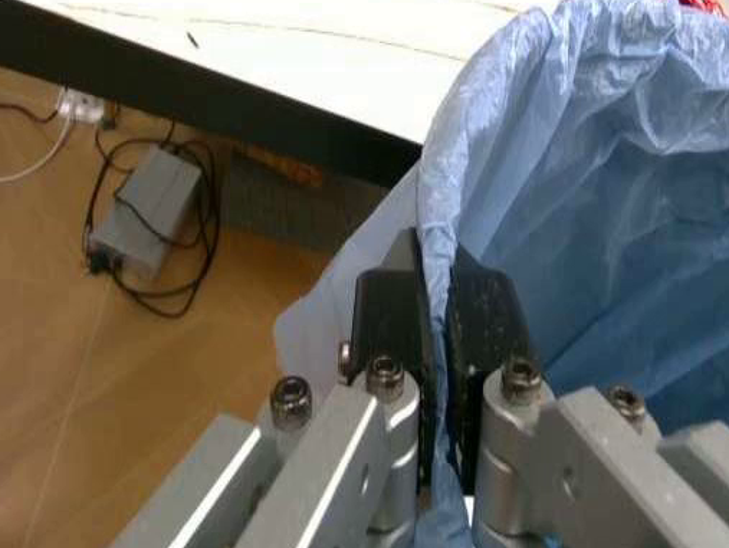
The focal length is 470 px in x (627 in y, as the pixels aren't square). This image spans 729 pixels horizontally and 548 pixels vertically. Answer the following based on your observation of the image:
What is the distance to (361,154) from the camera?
0.907 feet

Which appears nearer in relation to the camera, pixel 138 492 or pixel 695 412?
pixel 695 412

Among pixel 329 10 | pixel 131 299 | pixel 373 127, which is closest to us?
pixel 373 127

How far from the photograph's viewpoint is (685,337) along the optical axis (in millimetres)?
207

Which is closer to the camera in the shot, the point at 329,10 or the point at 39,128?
the point at 329,10

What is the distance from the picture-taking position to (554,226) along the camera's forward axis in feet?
0.623

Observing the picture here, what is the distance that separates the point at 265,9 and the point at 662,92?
217 mm

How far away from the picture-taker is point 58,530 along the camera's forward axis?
0.745 meters

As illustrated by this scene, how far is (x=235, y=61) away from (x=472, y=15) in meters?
0.196

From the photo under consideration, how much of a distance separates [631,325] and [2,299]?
1030mm

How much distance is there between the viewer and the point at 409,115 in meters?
0.278

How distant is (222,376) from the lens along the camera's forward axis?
3.092 ft

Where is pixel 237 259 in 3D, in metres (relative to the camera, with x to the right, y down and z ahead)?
(-0.290, -0.025, 1.080)

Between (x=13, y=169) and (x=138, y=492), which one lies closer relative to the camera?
(x=138, y=492)

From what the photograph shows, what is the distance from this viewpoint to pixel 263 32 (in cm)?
26.8

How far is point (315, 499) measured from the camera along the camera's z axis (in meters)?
0.063

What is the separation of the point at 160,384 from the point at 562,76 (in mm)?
903

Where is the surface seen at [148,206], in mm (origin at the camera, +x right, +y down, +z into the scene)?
(-462, -109, 1014)

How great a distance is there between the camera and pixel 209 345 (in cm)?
96.1

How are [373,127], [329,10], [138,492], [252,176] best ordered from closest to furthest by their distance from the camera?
[373,127] < [329,10] < [138,492] < [252,176]

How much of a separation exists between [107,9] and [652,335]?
0.966ft

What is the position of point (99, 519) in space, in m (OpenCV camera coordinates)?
(-0.424, 0.296, 0.768)

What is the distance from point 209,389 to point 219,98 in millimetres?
742
